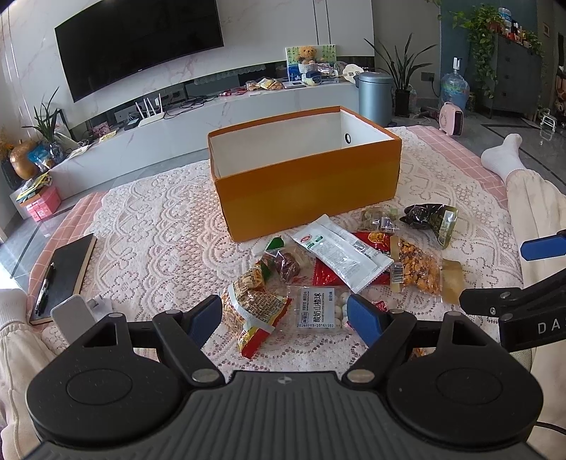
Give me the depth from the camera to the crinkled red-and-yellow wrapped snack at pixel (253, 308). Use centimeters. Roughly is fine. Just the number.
27

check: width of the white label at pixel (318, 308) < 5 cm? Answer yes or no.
Yes

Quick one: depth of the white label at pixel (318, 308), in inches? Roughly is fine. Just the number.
11

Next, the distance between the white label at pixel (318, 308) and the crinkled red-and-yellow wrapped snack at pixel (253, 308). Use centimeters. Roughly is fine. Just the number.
8

